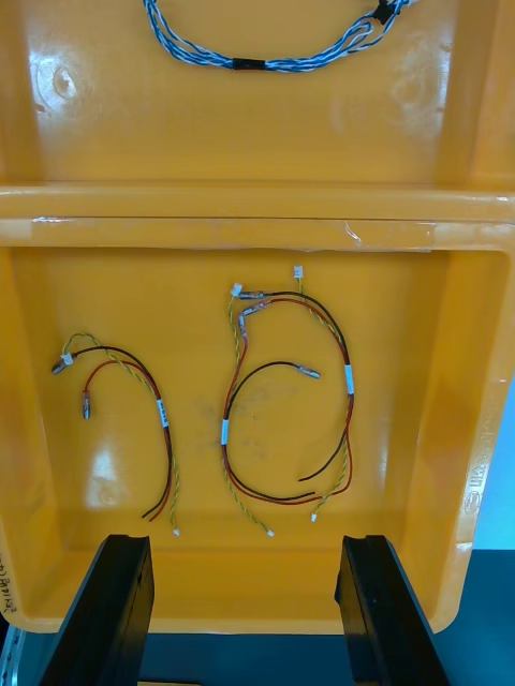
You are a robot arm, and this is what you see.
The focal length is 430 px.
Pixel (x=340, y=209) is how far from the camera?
Around 22 cm.

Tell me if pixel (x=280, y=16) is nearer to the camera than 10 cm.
No.

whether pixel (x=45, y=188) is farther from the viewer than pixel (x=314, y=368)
No.

